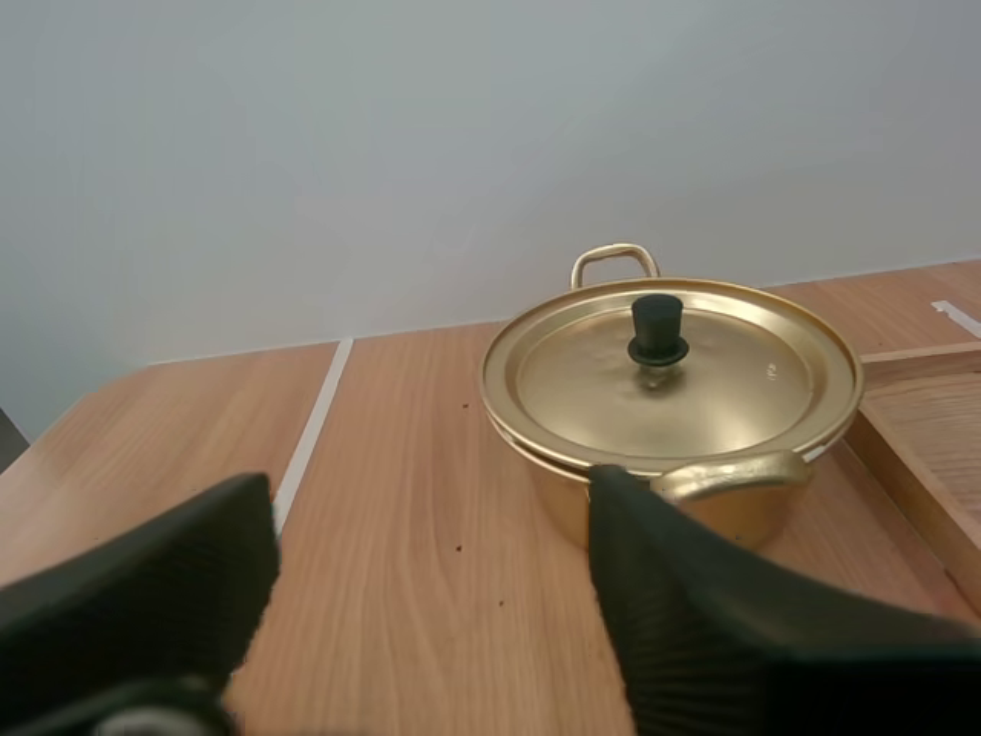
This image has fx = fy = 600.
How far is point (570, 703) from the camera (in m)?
0.223
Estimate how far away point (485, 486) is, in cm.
33.4
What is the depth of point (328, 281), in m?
0.479
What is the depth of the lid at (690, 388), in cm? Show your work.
Physical span ≈ 16.6 cm
Opposite edges: (508, 323), (833, 440)
Span in pixels = √((833 − 508)² + (440 − 323)²) = 345 px
Distance = focal length × physical span ÷ span in pixels = 600 × 16.6 ÷ 345 = 28.9 cm
